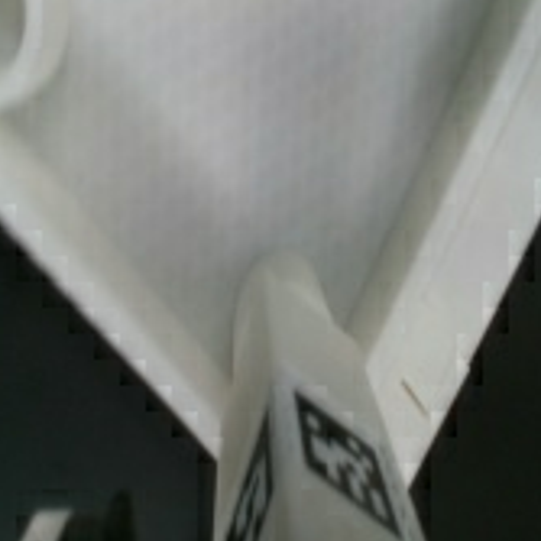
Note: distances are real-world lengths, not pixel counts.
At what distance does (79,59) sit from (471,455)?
16.3 centimetres

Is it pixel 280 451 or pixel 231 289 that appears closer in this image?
pixel 280 451

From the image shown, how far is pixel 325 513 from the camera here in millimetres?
80

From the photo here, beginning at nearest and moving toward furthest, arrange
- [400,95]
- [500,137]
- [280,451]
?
1. [280,451]
2. [500,137]
3. [400,95]

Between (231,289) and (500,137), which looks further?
(231,289)

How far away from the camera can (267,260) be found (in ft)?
0.58

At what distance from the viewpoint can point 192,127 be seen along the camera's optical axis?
17.2cm

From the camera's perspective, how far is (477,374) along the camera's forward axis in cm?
19.2

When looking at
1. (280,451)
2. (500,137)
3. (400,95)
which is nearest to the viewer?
(280,451)

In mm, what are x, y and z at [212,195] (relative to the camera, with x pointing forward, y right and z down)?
(176, -20, -14)

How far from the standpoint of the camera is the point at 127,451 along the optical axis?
188 millimetres

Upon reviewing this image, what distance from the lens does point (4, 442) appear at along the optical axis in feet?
0.61

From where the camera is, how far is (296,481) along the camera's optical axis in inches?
3.06

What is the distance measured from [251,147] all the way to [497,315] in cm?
10.0

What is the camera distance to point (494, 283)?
159 mm

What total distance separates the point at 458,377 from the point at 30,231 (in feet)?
0.43

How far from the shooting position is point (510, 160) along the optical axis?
154mm

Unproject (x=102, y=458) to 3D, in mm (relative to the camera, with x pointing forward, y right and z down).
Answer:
(188, -60, 38)

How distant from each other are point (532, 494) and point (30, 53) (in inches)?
7.84

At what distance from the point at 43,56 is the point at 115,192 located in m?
0.03

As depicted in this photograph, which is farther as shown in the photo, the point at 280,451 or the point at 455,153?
the point at 455,153

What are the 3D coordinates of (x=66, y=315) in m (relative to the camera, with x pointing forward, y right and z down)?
(0.180, -0.069, 0.009)

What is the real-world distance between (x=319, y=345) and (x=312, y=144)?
0.246 ft
